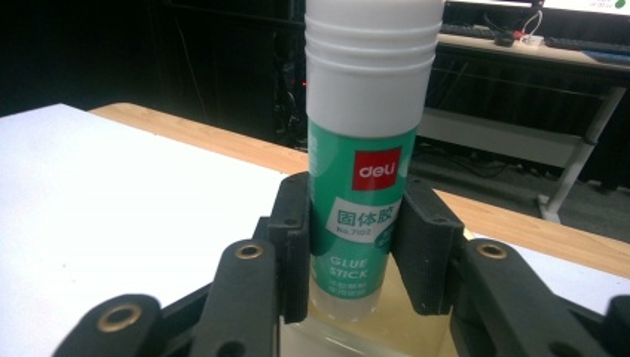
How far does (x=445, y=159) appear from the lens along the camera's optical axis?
194.9cm

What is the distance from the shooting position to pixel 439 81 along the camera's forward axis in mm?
1754

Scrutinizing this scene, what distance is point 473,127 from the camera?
1.508 m

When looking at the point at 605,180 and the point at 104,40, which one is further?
the point at 605,180

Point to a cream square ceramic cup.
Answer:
(372, 330)

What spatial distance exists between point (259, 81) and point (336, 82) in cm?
145.0

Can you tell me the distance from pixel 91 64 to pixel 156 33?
236 millimetres

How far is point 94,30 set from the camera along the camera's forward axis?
1.024 m

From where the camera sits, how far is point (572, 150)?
1.379 metres

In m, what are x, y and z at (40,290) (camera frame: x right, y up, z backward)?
(-0.189, -0.078, -0.221)

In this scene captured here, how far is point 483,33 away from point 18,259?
1.387 m

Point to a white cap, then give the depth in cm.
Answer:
[372,75], 5.9 cm

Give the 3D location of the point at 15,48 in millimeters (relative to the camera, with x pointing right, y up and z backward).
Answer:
(-804, 348, -862)

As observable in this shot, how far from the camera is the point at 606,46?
110.9 cm

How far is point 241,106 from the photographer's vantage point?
143.5 centimetres

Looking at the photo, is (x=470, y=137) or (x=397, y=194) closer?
(x=397, y=194)

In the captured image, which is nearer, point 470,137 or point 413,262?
point 413,262

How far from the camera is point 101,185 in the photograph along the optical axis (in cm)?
33.0

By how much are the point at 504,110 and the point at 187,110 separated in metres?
1.589
